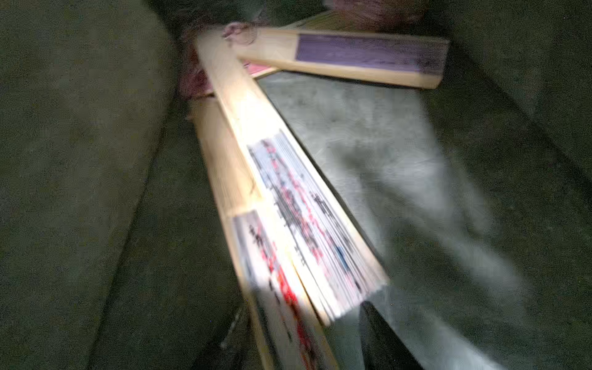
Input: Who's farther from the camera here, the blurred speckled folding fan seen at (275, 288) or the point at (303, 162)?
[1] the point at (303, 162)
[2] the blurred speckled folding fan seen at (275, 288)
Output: [1] the point at (303, 162)
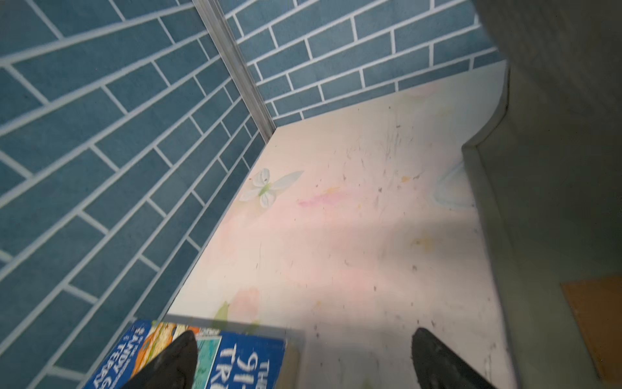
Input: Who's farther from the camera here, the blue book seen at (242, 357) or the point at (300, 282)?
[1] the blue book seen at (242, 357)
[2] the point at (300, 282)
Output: [2] the point at (300, 282)
